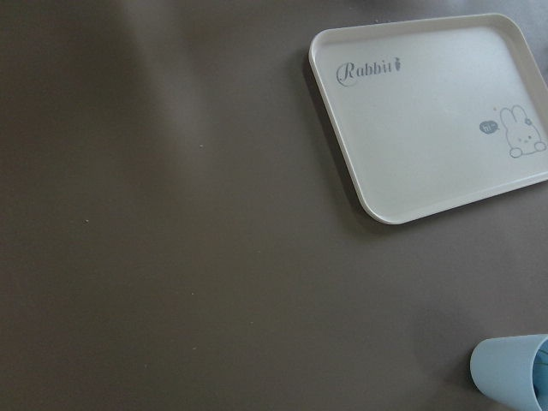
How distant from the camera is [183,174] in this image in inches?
14.40

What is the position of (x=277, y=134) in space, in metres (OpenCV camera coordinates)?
(0.003, -0.074, 0.400)

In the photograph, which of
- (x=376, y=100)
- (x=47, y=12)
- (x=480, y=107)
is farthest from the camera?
(x=480, y=107)

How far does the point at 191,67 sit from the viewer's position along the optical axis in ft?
1.291

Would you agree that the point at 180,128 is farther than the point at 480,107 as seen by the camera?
No

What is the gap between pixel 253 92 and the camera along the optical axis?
40.4 cm

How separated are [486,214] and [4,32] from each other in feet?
1.686

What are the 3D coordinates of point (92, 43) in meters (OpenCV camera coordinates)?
(-0.170, -0.155, 0.373)

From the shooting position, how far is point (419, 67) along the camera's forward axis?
0.467 meters

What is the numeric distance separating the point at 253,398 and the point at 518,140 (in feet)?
1.379

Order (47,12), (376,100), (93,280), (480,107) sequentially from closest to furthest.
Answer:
(93,280) → (47,12) → (376,100) → (480,107)

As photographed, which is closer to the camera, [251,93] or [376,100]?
[251,93]

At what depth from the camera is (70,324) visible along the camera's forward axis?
0.314 meters

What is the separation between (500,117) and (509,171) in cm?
6.9

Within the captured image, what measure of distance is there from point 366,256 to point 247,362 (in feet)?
0.496

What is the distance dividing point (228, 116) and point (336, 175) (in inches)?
4.83

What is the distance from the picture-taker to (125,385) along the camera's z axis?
31.4 centimetres

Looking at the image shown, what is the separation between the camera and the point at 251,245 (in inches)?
14.42

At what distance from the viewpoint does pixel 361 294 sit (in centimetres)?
38.2

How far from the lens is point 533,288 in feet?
1.430

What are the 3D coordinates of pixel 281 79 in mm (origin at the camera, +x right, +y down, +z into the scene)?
(7, -134, 416)

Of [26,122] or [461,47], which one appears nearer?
[26,122]

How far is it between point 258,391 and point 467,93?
0.407m
